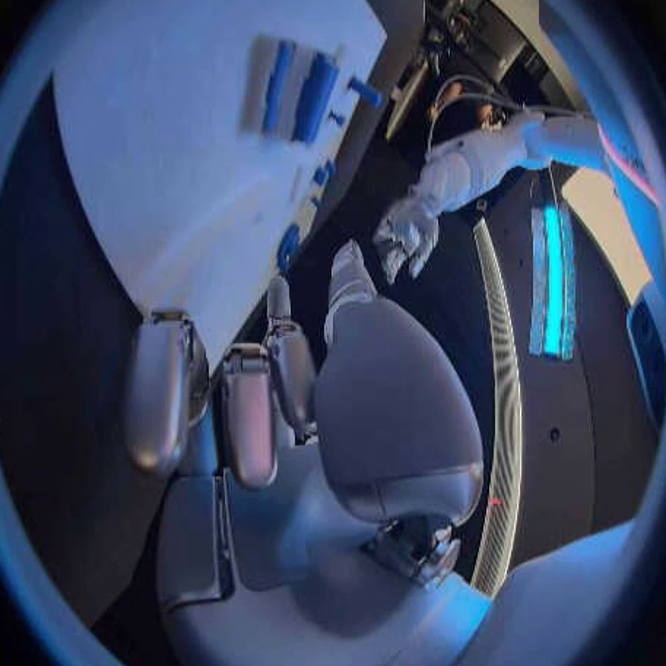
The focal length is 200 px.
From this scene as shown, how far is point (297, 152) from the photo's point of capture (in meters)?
0.19

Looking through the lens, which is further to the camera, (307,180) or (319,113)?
(307,180)

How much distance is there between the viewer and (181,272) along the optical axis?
0.386 ft

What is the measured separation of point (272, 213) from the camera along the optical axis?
22.4 centimetres

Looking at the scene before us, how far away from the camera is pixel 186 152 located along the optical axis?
0.227ft

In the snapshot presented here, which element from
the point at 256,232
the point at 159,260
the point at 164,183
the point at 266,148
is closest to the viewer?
the point at 164,183

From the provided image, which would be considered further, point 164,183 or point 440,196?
point 440,196

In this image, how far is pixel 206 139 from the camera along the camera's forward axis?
7.6 centimetres

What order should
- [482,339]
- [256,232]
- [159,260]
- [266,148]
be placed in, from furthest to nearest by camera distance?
[482,339] → [256,232] → [266,148] → [159,260]

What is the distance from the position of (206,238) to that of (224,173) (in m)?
0.04

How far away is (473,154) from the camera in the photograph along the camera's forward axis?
286mm

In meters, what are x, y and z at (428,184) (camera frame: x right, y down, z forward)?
(0.196, -0.238, 0.326)

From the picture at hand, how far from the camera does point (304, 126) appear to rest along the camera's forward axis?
123 millimetres

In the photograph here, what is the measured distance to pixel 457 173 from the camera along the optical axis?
0.30m

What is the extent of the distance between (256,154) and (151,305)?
0.12m

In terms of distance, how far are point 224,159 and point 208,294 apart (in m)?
0.11

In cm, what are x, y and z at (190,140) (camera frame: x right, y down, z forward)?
(-7.5, -8.2, 6.7)

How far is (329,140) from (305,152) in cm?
6.9

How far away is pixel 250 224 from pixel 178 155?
122 millimetres

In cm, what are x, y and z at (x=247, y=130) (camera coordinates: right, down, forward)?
(-5.9, -11.5, 10.1)

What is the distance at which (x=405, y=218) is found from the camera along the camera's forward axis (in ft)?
1.22

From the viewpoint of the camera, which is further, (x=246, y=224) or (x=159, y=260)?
(x=246, y=224)

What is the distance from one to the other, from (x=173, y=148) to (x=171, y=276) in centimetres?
7.3
